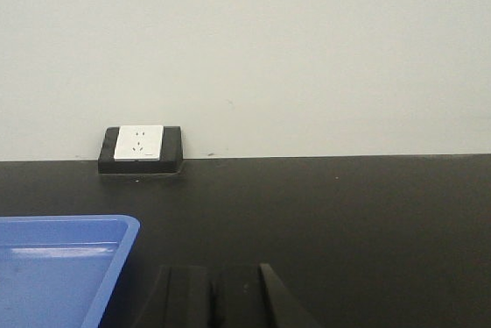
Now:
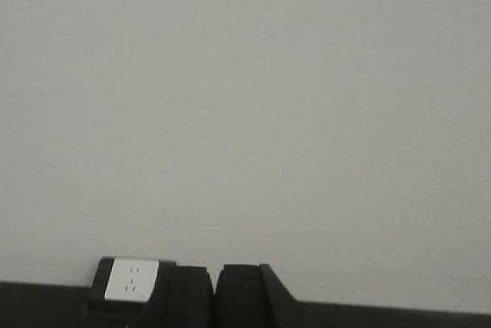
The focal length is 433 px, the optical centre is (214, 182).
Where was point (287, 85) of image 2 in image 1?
out of view
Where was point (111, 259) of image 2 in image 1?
[117, 127]
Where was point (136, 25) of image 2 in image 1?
out of view
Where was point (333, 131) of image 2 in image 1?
out of view
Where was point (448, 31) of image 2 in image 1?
out of view
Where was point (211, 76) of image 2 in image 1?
out of view
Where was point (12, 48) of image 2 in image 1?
out of view
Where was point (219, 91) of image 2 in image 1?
out of view
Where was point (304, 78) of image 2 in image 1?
out of view
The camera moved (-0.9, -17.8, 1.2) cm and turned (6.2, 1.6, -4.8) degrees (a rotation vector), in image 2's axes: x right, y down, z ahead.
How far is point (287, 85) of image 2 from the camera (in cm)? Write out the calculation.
Match in image 1: out of view, so can't triangulate
Depth by eye ≈ 76.6 cm
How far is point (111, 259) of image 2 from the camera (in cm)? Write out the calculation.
Match in image 1: (117, 127)
Lens distortion: small
With the camera's turn undone = (117, 127) rotated by (-6.2, -1.6, 4.8) degrees = (108, 166)
Disparity in y = 166 - 259 = -93 px
Pixels from centre = 166 - 182 = -16 px
Depth = (focal length × move down - pixels from centre × move ahead) / disparity = (433 × (-17.8) - (-16) × 1.2) / (-93) = (-7707.4 - (-19.2)) / (-93) = -7688.2 / (-93) = 82.7 cm
